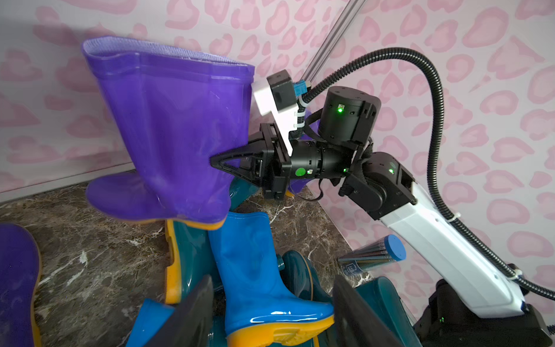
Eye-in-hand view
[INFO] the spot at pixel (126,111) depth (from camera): 21.2 cm.
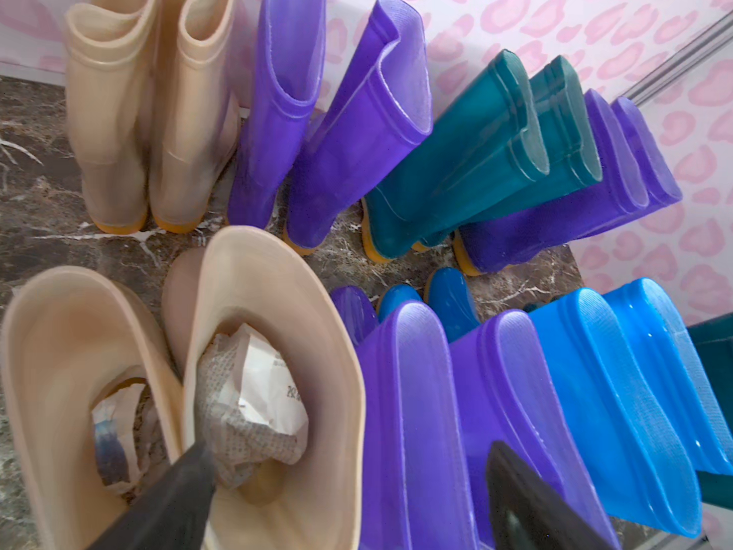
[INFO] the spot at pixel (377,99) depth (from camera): 26.5 cm.
